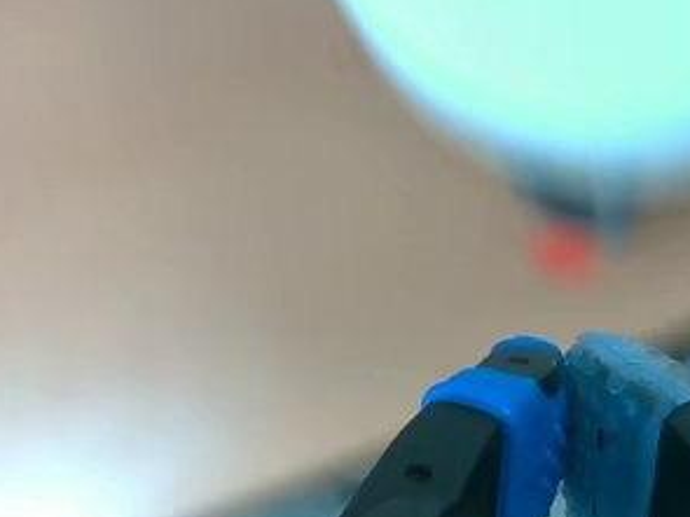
The range from the camera to the spot at pixel <595, 319> is 31.5 cm.
From the camera, the spot at pixel <312, 300> is more distant than the spot at pixel <473, 22> by 18.6 cm.
The direct distance between the spot at pixel <595, 319> and the spot at pixel <312, 300> works out to 10.2 cm.
In camera coordinates, the spot at pixel <230, 43> has a depth of 35.7 cm.
In this image, the depth of the spot at pixel <235, 333> is roughly 34.3 cm.
The range from the camera to the spot at pixel <656, 228> is 31.4 cm.
By my estimate, the spot at pixel <293, 101> is 34.9 cm from the camera.
